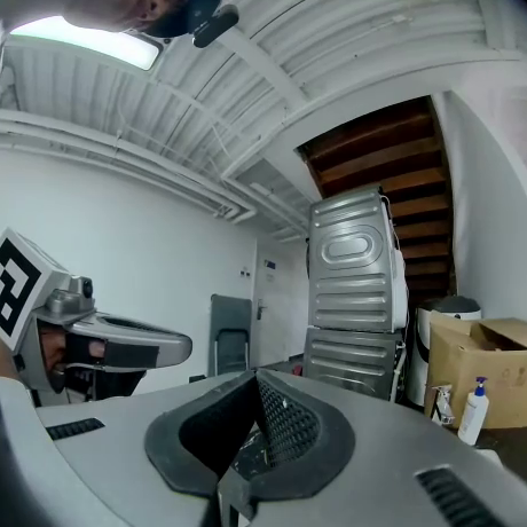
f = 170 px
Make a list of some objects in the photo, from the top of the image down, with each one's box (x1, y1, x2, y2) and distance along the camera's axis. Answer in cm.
- gray metal appliance: [304, 186, 408, 400]; 81.3 cm
- white door: [251, 246, 294, 367]; 292.9 cm

